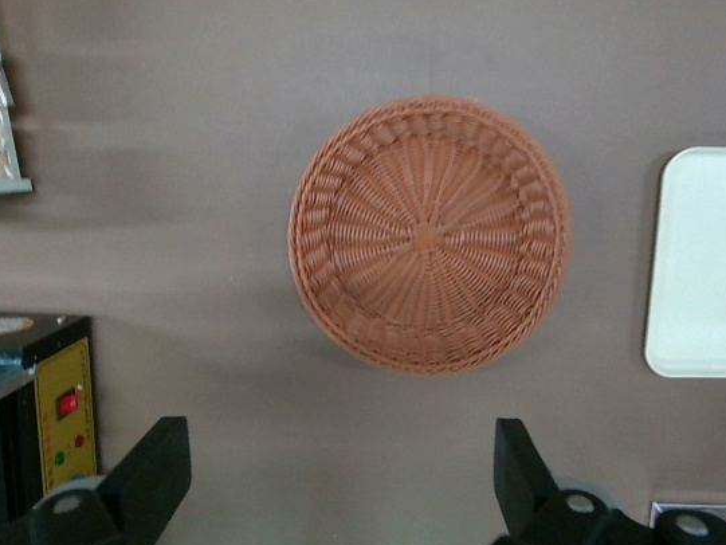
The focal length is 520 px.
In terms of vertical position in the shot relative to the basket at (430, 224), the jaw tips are further down.
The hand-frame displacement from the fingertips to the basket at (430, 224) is 6.5 centimeters right, 2.0 centimeters up and 42.7 centimeters forward.
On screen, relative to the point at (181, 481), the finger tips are higher.
